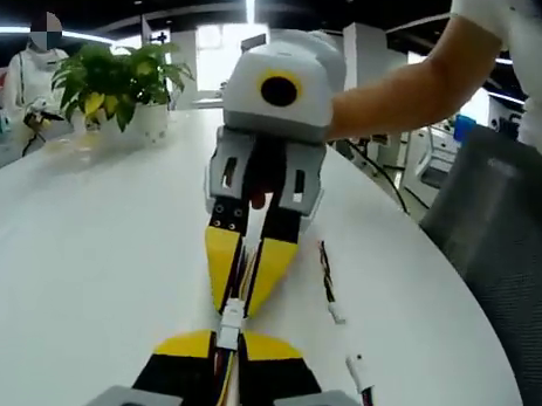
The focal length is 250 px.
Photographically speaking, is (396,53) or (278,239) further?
(396,53)

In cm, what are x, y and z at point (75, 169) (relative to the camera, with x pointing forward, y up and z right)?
(44.0, 8.9, -44.9)

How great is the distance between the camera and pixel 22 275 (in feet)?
0.47

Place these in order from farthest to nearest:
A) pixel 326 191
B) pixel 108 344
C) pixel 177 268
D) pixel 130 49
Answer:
pixel 130 49, pixel 326 191, pixel 177 268, pixel 108 344

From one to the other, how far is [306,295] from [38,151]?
1189 millimetres

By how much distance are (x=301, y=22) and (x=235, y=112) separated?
6.03 m

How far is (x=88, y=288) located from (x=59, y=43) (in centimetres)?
629.5

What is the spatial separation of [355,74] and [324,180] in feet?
16.20

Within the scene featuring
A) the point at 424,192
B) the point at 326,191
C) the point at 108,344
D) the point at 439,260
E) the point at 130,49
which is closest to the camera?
the point at 108,344

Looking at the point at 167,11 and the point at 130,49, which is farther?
the point at 167,11

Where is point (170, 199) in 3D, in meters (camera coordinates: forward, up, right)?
(0.314, 0.006, -0.135)

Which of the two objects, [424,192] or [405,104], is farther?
[424,192]

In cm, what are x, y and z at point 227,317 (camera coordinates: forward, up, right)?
(12.4, -6.3, -2.2)

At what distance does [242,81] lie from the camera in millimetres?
147

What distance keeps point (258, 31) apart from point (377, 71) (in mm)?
2734

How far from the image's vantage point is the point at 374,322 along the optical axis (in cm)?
15.8

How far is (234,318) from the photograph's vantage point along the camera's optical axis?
12.4cm

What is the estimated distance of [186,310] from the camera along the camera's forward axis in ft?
0.51

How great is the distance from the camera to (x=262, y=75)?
14.3 centimetres

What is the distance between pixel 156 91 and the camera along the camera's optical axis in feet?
1.81

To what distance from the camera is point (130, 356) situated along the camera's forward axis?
0.11 m

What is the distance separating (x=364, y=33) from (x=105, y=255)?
561.7 cm

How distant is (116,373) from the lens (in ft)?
0.32
